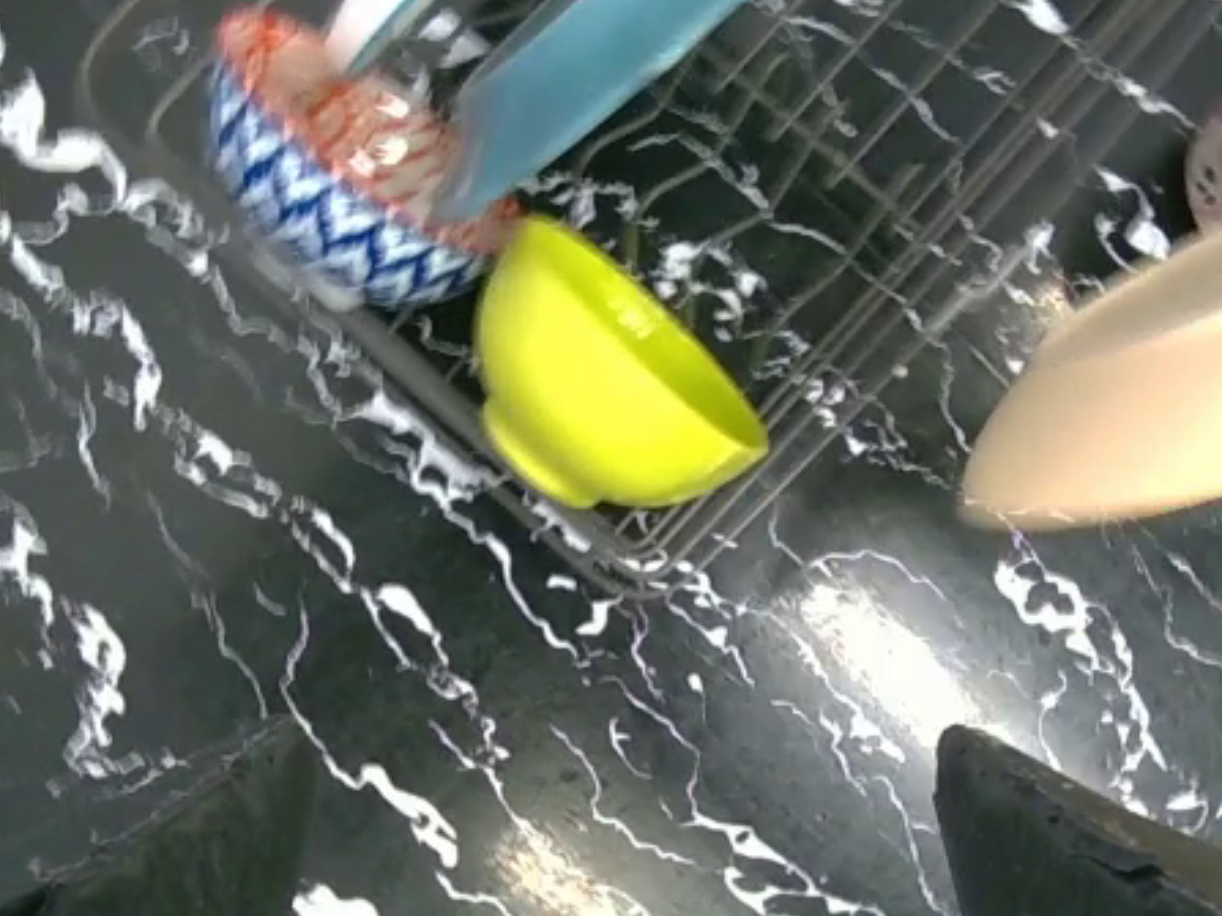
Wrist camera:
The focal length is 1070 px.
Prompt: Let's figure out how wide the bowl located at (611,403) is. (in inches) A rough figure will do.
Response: 4 in.

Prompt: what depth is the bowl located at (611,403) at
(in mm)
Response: 319 mm.

